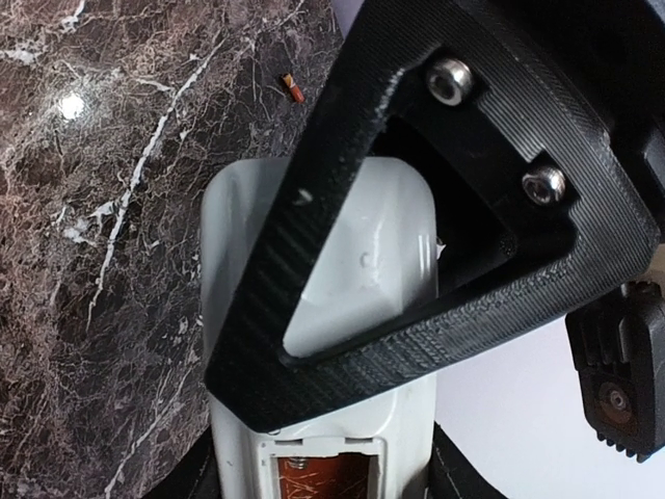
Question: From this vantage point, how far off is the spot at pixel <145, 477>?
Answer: Estimated at 10.2 inches.

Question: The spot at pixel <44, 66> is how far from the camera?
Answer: Roughly 6.1 inches from the viewpoint.

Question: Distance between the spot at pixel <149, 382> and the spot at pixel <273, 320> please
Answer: They're about 10.9 inches apart.

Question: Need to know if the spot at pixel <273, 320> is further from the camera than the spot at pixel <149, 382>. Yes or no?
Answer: No

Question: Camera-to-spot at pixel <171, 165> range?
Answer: Close to 10.6 inches.

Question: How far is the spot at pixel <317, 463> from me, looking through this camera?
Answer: The spot at pixel <317, 463> sits about 2.6 inches away.

